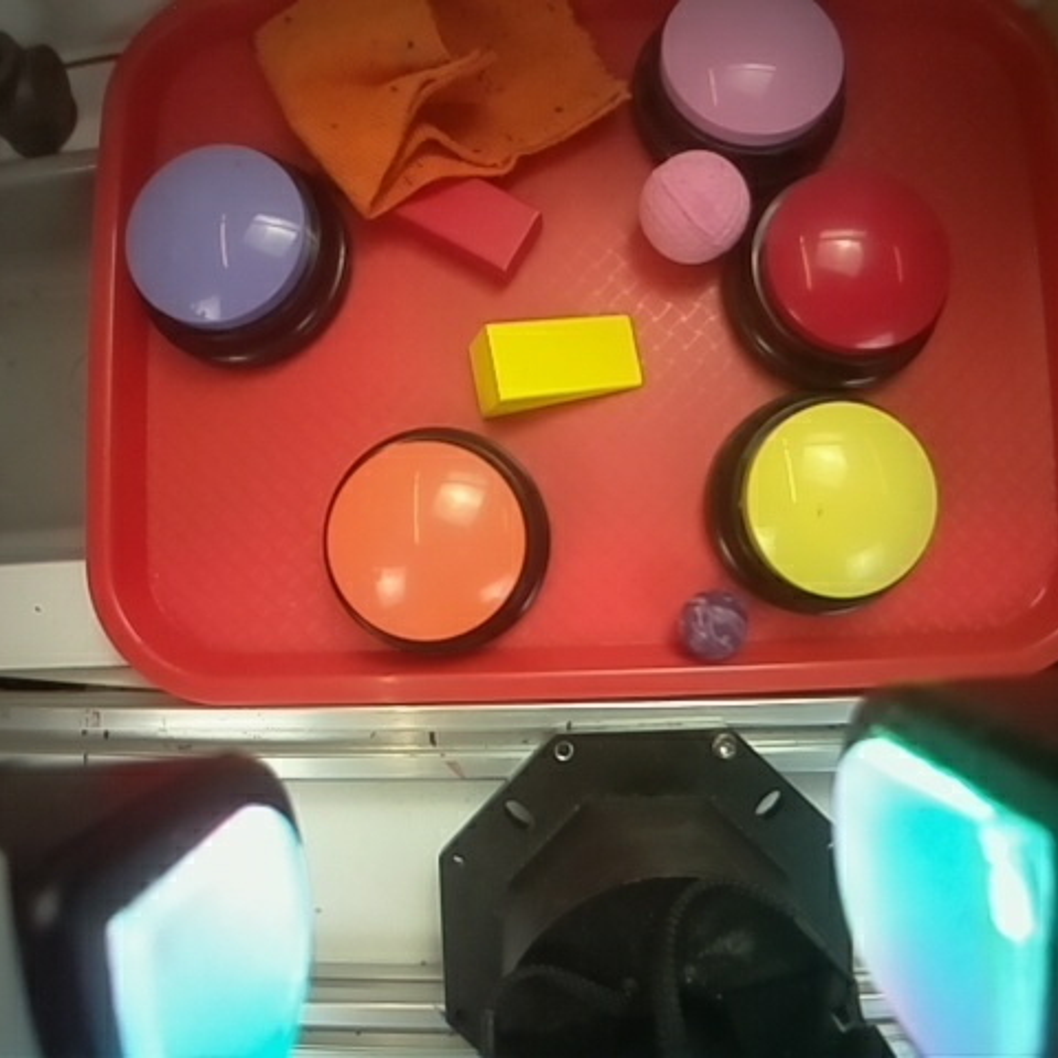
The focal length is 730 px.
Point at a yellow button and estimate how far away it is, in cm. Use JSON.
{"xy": [840, 483], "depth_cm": 26.2}
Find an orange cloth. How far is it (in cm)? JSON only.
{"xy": [408, 93], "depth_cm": 26.2}
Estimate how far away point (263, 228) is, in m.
0.27
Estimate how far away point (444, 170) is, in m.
0.28
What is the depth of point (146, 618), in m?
0.28
